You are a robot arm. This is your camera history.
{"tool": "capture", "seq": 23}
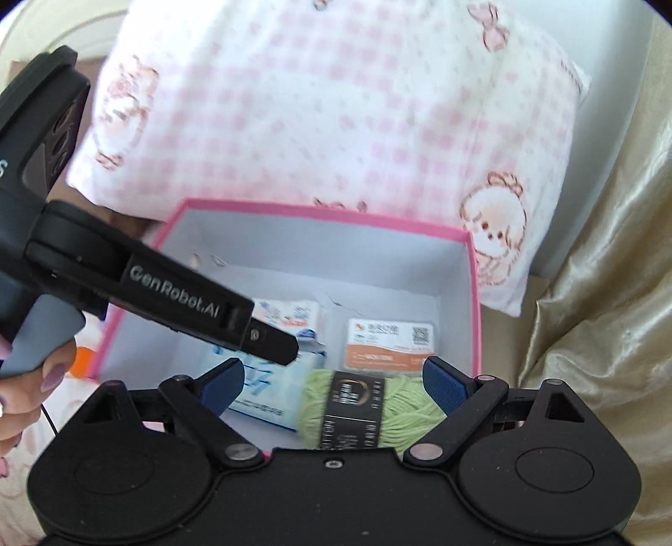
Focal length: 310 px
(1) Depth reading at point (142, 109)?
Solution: 26.7 cm
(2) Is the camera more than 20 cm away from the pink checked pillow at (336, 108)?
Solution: yes
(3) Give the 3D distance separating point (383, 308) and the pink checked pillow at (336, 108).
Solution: 22.0 cm
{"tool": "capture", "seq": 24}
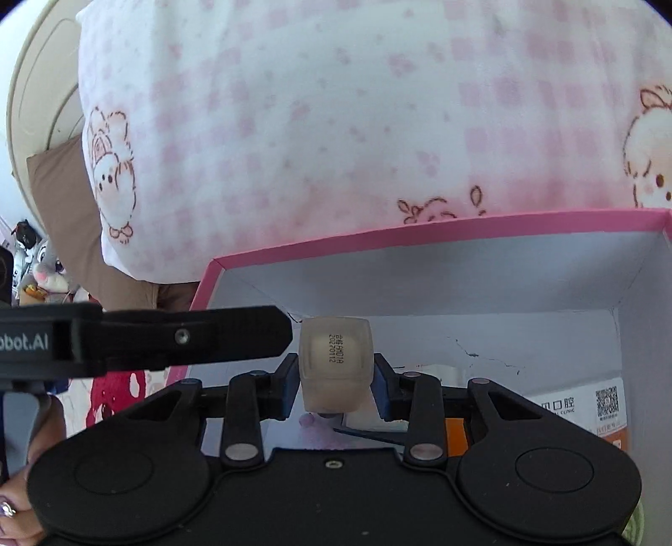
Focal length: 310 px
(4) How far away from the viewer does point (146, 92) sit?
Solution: 18.7 cm
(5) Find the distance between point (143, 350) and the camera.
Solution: 7.6 cm
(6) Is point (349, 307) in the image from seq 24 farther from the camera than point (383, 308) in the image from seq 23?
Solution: no
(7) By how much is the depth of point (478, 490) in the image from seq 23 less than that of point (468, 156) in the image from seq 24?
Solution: 11.7 cm
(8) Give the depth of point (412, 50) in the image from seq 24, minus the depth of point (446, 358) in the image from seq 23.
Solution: -11.9 cm
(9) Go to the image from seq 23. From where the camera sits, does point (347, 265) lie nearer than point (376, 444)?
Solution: no
